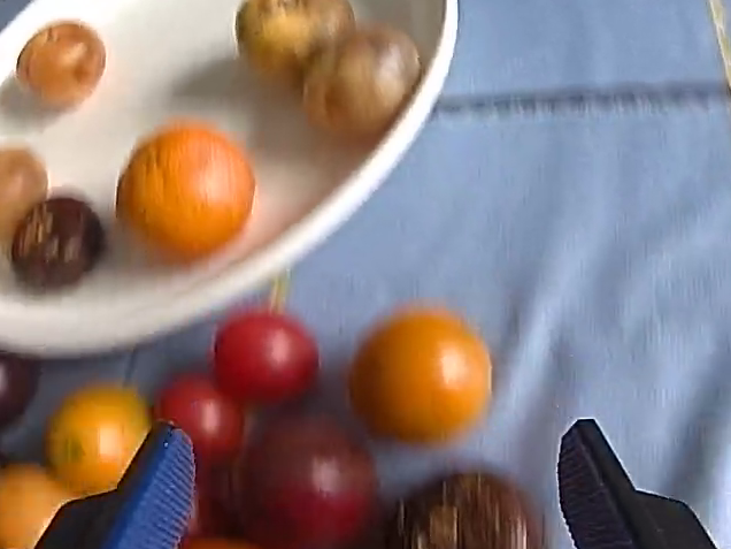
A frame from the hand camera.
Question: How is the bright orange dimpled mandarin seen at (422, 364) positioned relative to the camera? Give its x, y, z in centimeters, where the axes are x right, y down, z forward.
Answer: 1.1, 2.7, 17.5

